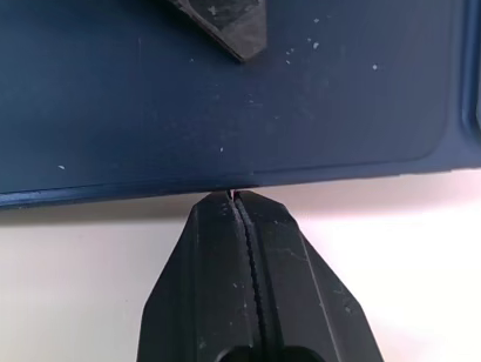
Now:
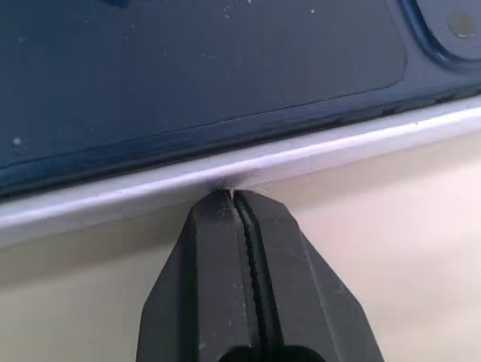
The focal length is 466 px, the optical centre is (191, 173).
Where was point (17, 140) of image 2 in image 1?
moved
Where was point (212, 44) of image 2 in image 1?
moved
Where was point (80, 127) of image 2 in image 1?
moved
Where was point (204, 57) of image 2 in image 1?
moved
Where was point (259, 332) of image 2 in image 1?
on the gripper
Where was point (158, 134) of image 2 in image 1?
moved
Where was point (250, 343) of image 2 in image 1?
on the gripper
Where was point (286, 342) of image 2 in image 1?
on the gripper
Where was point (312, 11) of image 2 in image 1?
moved
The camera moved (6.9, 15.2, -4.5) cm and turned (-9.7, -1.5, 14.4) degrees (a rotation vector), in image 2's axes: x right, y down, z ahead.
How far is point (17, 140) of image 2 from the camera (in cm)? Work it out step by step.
In image 1: it moved, so can't triangulate
Depth ≈ 8.1 cm
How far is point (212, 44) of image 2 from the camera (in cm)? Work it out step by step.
In image 1: it moved, so can't triangulate
Depth ≈ 9.2 cm
